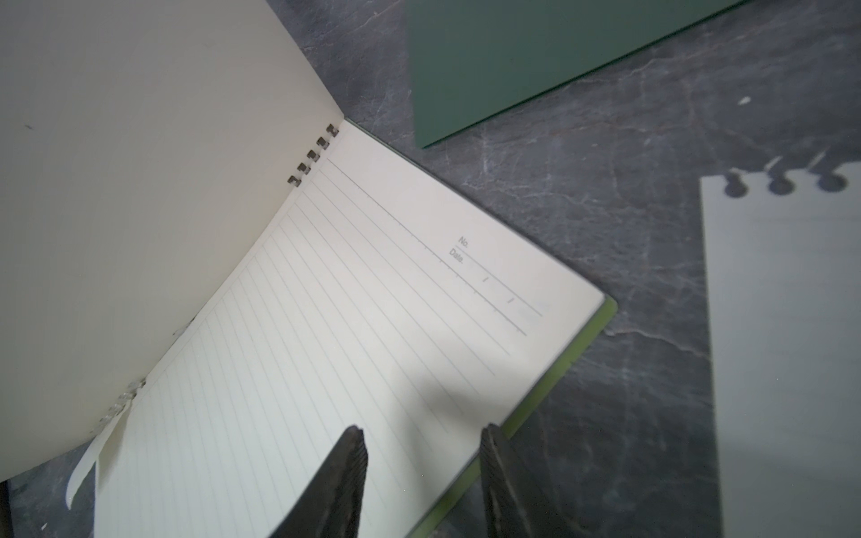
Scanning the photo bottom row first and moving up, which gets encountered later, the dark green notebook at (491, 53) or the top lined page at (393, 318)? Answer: The dark green notebook
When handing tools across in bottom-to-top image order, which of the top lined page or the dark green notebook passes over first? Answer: The top lined page
